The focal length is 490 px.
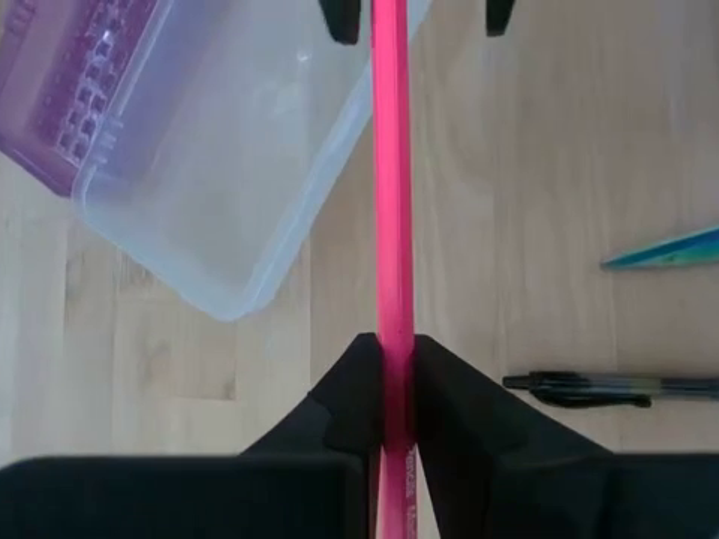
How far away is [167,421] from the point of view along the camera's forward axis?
0.921ft

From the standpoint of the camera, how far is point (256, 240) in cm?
26.6

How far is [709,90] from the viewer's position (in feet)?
0.633

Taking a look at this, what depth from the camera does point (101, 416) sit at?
0.987 feet

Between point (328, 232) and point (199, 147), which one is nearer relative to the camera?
point (328, 232)

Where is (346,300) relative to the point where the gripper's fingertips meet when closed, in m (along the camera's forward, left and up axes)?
(0.135, 0.015, 0.005)

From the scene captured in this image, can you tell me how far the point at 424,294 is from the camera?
0.753 ft

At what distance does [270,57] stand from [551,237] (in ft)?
0.596

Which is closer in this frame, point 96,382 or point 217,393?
point 217,393

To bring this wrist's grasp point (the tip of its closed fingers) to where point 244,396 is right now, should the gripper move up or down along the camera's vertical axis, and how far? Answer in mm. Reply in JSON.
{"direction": "down", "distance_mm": 49}

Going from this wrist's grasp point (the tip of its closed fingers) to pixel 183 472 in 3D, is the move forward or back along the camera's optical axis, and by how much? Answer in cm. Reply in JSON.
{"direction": "back", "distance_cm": 7.4}

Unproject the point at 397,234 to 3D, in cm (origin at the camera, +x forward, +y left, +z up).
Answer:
(9.6, -0.7, 0.7)

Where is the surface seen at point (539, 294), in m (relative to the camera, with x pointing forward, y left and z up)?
(0.210, -0.078, -0.011)

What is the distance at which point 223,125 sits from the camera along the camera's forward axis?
0.281 metres

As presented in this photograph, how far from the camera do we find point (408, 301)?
97mm

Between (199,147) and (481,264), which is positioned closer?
(481,264)

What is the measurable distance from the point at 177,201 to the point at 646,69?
0.812 feet

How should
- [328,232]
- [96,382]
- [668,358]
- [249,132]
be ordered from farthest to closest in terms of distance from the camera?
[96,382]
[249,132]
[328,232]
[668,358]

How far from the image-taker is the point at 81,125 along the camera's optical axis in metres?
0.322

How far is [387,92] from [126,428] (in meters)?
0.279

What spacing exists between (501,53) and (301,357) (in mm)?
176

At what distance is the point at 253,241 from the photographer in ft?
0.875

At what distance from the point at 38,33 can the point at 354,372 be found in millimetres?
370

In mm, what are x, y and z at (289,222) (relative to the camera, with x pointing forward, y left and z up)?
(224, 32, 22)

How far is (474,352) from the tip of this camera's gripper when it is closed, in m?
0.119

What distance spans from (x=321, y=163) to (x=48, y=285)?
0.771ft

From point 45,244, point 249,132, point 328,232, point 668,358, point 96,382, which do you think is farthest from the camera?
point 45,244
